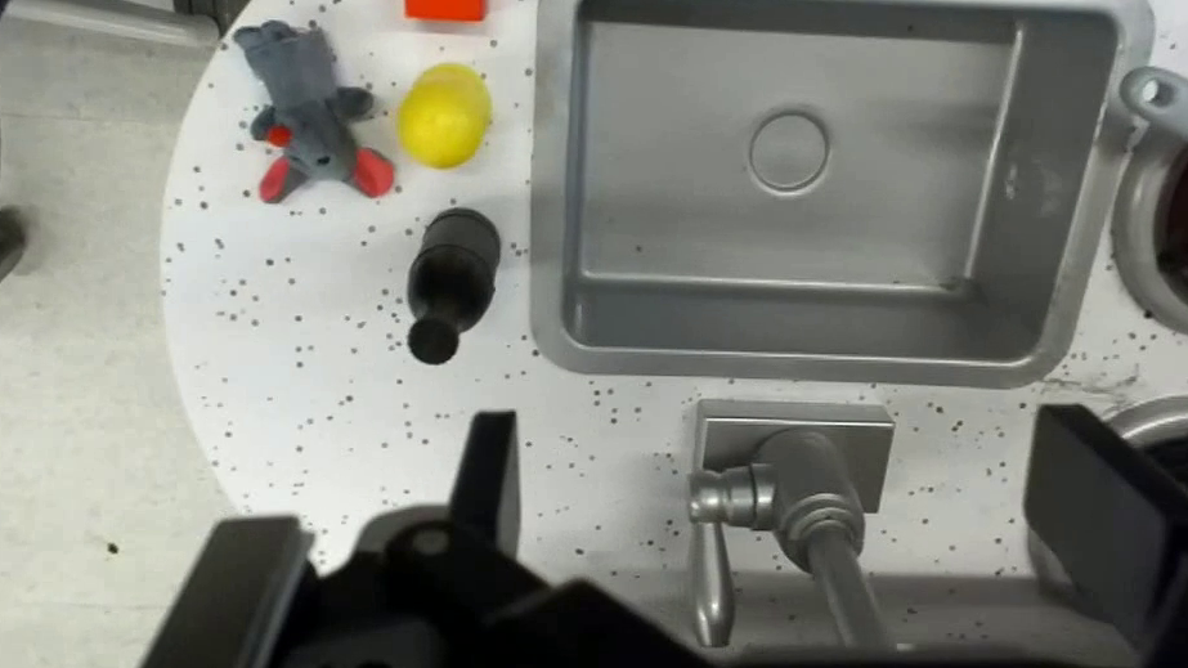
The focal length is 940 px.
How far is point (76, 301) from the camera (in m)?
0.97
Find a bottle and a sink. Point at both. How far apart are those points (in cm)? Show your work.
Bottle: at (456, 281), depth ≈ 33.7 cm
Sink: at (554, 166), depth ≈ 39.5 cm
Gap in the image plane ≈ 6.0 cm
Depth gap = 39.5 - 33.7 = 5.8 cm
Total distance = √(gap in the image plane² + depth gap²) = √(6.0² + 5.8²) = 8.3 cm
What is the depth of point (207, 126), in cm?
38.2
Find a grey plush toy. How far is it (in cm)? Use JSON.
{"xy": [304, 102], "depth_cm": 35.8}
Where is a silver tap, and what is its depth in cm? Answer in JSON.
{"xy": [811, 489], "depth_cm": 39.3}
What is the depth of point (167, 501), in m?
1.06
